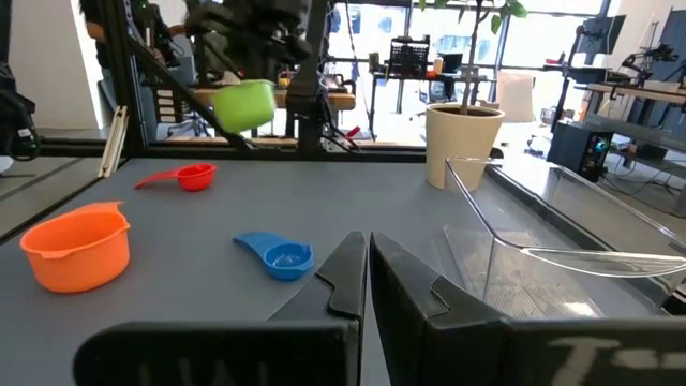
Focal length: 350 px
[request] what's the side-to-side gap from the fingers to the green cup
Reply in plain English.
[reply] Compared with the fingertips, the green cup sits off to the side by 117 mm left.
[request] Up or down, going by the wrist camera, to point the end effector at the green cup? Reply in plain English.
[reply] In image space, the end effector points at the green cup after moving up.
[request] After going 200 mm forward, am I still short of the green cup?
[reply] Yes
